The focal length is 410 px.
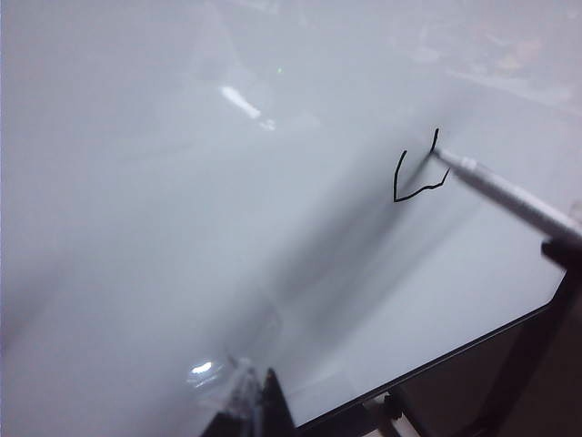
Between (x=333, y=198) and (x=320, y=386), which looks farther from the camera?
(x=320, y=386)

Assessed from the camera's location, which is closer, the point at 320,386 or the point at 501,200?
the point at 501,200

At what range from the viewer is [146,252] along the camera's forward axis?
23.8 centimetres

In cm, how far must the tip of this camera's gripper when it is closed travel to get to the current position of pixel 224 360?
24.0

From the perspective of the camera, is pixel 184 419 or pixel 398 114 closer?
pixel 398 114

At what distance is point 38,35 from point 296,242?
0.182 metres

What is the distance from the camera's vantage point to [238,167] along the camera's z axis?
0.766 ft

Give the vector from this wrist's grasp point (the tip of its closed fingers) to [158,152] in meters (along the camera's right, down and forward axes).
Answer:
(-0.062, -0.072, 0.114)

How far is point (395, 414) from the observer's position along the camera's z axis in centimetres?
113.8

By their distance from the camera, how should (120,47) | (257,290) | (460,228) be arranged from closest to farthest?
(120,47)
(257,290)
(460,228)

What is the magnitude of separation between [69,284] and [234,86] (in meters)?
0.139

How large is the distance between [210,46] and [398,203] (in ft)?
0.587

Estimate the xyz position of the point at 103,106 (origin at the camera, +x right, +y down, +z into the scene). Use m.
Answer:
(-0.088, -0.051, 0.187)

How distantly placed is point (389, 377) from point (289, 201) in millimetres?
297

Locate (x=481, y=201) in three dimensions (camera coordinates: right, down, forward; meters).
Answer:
(0.158, -0.015, 0.358)

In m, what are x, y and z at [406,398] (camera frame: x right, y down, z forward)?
(0.284, 0.473, 1.099)

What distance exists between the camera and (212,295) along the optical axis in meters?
0.277

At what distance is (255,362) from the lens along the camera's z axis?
33.9 cm

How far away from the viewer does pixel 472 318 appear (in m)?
0.480

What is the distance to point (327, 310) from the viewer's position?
34.4cm

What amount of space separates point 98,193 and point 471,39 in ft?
0.772

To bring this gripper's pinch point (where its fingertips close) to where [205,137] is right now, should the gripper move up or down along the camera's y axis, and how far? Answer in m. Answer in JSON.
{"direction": "up", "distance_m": 0.081}

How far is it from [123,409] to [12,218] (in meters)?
0.171

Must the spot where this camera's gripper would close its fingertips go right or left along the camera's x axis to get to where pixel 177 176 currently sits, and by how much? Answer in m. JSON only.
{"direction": "left", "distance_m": 0.055}

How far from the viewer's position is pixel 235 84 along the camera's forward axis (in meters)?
0.207

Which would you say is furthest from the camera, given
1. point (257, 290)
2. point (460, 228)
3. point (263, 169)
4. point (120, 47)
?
point (460, 228)

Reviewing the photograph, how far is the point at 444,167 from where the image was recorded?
1.021ft
